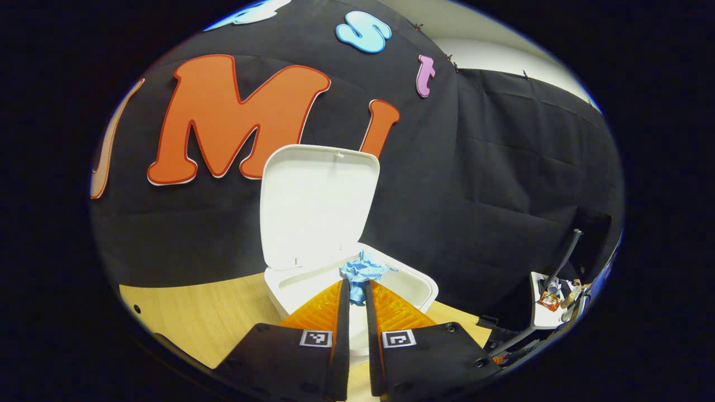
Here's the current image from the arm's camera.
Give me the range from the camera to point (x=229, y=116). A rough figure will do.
257mm

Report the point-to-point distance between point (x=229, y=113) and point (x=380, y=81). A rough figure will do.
505mm

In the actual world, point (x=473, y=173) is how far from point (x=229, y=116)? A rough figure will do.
1011mm

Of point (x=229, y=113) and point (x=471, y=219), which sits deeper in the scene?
point (x=471, y=219)

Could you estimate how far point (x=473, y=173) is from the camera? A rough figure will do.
770mm

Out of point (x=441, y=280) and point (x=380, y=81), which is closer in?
point (x=380, y=81)

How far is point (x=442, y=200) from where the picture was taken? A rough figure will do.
896mm

